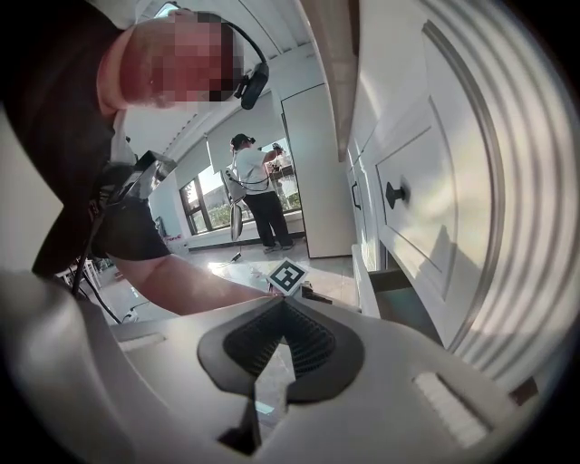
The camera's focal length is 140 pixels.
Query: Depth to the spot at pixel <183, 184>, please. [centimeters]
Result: 330.9 centimeters
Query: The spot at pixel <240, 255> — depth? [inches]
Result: 81.1 inches
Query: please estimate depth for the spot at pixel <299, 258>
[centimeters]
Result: 139.7 centimeters
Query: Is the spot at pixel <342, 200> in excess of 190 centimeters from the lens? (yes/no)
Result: no
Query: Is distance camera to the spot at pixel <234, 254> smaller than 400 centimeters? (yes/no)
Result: yes
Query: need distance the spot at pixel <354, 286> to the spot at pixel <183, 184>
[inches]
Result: 177.3 inches
